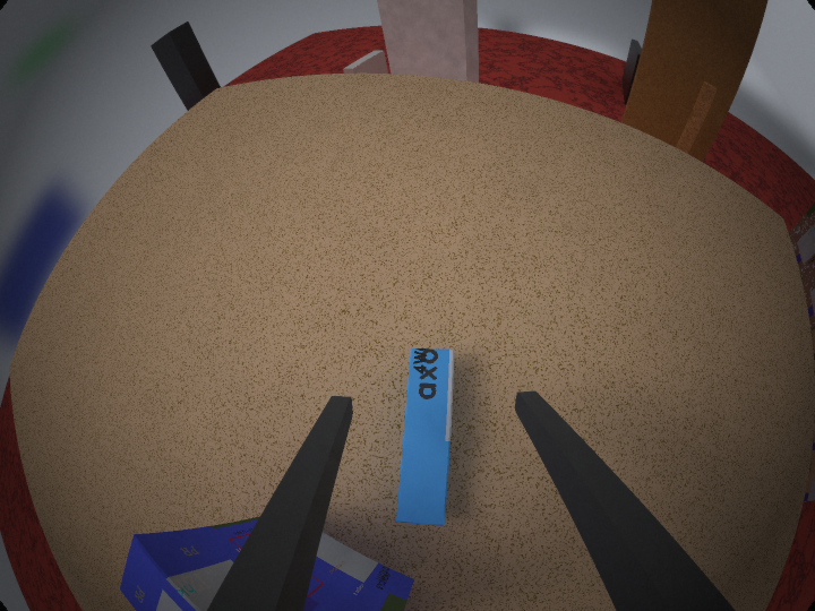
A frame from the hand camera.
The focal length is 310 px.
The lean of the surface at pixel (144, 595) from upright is 90 degrees.
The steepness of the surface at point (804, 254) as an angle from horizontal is 90 degrees.
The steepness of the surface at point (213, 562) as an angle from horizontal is 90 degrees.
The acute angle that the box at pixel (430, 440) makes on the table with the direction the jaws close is 85 degrees.
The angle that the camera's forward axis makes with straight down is 28 degrees.
